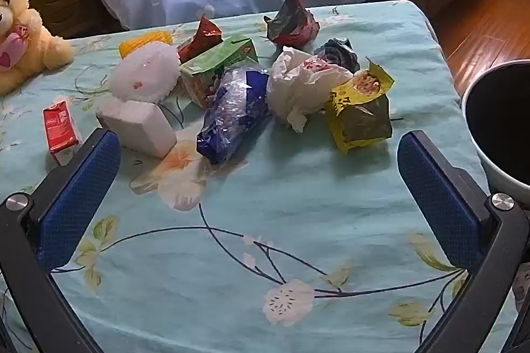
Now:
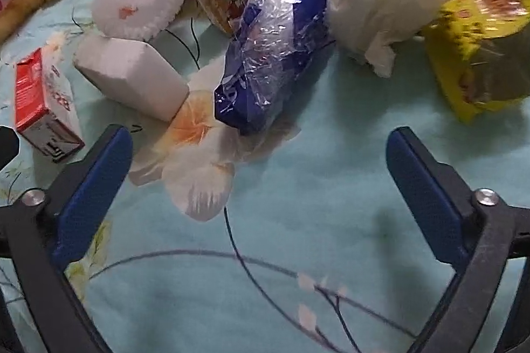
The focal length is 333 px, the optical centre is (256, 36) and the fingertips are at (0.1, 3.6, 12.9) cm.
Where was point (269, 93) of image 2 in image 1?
[230, 137]
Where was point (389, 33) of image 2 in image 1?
[301, 107]
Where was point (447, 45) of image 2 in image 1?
[332, 110]
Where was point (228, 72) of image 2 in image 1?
[206, 125]
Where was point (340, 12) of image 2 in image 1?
[271, 93]
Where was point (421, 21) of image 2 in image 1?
[320, 100]
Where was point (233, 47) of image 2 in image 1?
[209, 111]
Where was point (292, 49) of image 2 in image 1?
[244, 113]
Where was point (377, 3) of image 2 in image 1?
[292, 89]
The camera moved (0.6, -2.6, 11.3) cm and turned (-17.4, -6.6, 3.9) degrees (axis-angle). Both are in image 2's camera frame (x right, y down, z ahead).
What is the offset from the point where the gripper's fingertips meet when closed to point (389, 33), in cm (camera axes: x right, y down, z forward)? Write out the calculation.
In image 1: (301, 107)
Lens distortion: too large to triangulate
Depth by eye ≈ 14.7 cm
Right of the camera ≈ 6.2 cm
Down from the camera ≈ -0.1 cm
Offset = (right, down, depth) - fingertips = (6.2, -0.1, 14.7) - (0.1, 3.6, 12.9) = (6.1, -3.7, 1.8) cm
Would the fingertips close on that exact spot? no
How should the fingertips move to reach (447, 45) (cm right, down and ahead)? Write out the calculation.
In image 1: (332, 110)
Lens distortion: too large to triangulate
Depth by eye ≈ 13.4 cm
Right of the camera ≈ 8.7 cm
Down from the camera ≈ 0.4 cm
Offset = (right, down, depth) - fingertips = (8.7, 0.4, 13.4) - (0.1, 3.6, 12.9) = (8.6, -3.2, 0.5) cm
Would the fingertips close on that exact spot? no
